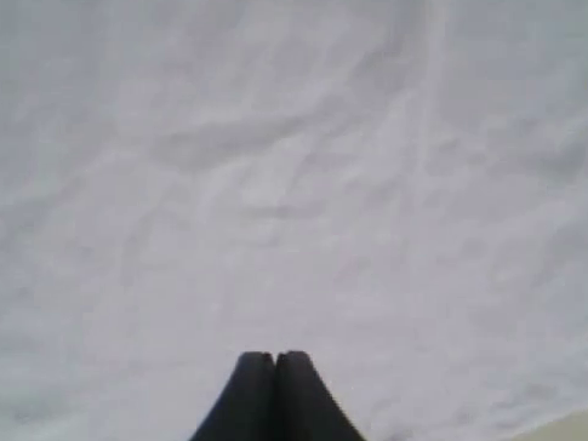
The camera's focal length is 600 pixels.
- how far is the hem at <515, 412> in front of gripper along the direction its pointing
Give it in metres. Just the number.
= 0.157
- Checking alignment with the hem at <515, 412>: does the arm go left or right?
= right
